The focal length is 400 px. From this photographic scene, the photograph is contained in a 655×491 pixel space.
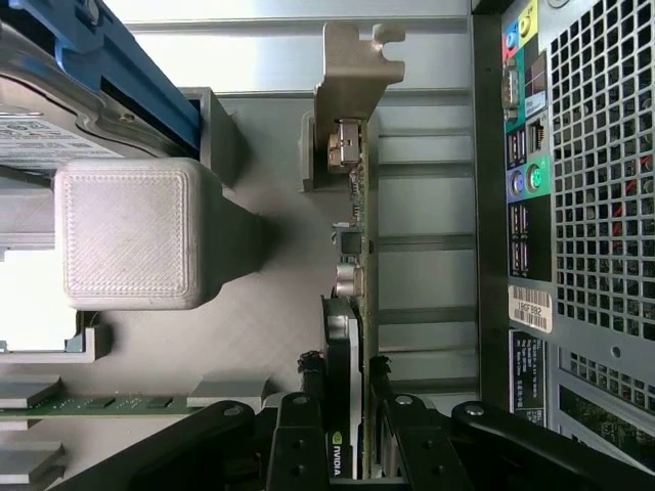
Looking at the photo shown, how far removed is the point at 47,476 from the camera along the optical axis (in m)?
0.199

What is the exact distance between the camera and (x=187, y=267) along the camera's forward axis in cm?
7.4

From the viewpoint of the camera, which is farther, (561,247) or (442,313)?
(442,313)

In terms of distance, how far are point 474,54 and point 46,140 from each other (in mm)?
194

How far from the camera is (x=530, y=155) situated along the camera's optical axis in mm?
180

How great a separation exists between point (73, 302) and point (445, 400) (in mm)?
198

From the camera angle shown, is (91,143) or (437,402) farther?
(437,402)

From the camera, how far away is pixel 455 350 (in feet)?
0.720

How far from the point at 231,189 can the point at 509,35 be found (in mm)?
158

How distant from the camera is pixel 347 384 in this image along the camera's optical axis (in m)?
0.133

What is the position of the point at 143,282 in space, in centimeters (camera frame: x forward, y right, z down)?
(7.3, -3.3, 0.6)

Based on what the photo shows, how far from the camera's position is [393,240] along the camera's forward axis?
8.62 inches

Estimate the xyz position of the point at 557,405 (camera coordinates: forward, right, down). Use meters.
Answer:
(0.196, 0.113, 0.076)

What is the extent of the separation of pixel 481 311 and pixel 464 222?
1.90 inches

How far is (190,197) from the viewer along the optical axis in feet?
0.242

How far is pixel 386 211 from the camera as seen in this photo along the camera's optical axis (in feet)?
0.718

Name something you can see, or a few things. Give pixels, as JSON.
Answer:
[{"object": "gpu", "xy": [358, 205]}]

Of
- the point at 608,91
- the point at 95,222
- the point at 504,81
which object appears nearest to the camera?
the point at 95,222
